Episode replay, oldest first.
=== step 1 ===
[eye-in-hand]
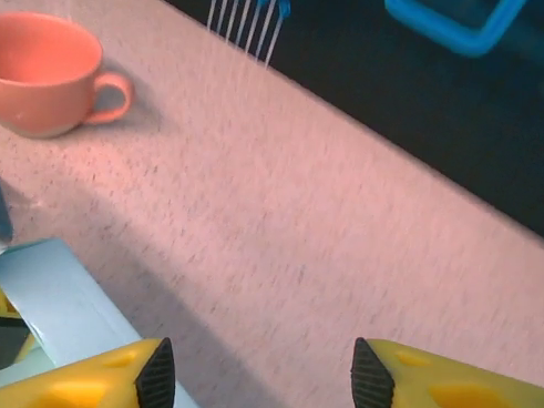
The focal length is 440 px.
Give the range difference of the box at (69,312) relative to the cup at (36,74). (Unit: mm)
-220 mm
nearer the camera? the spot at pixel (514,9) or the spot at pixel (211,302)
The spot at pixel (211,302)
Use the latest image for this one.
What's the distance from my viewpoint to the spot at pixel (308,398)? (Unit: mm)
309 mm
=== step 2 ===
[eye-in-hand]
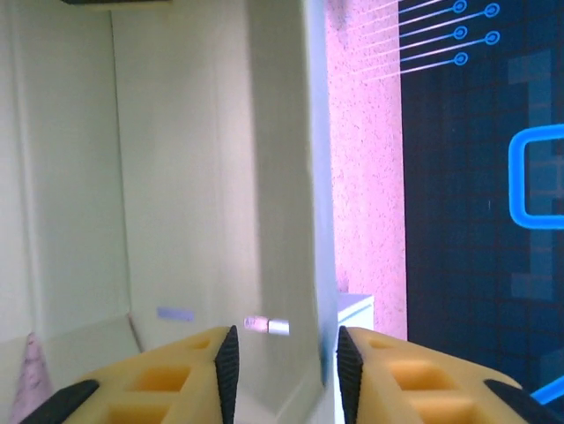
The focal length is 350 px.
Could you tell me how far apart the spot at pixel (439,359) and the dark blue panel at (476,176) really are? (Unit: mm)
493 mm
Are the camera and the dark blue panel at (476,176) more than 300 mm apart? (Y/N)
Y
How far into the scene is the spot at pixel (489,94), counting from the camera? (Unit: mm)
474 mm
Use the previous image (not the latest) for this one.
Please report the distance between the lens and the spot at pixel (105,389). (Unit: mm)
68 mm
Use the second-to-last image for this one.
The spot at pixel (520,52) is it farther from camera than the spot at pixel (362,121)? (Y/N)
N
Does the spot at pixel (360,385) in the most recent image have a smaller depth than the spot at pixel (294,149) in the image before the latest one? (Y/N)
Y
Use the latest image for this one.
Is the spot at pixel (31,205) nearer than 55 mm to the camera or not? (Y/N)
N
